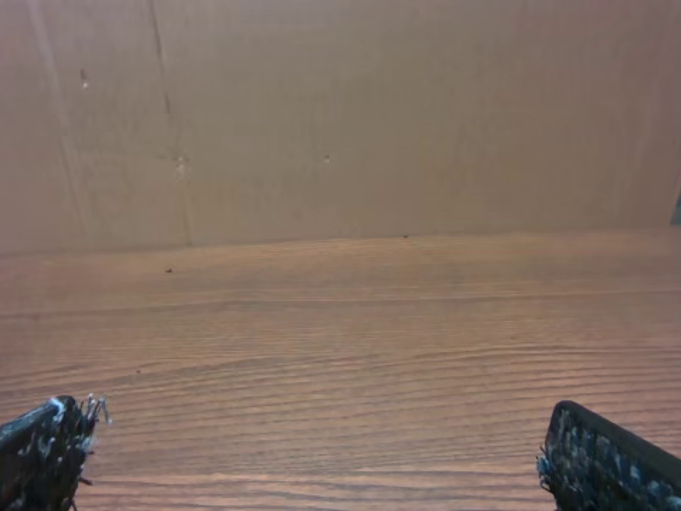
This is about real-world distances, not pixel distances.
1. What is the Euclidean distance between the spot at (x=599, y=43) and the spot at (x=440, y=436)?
Around 49.6 cm
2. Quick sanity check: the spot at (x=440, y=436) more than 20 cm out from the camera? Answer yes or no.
Yes
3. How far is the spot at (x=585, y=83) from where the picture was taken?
Around 56.6 cm
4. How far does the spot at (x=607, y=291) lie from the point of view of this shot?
Around 49.2 cm
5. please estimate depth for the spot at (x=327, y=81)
Around 55.7 cm
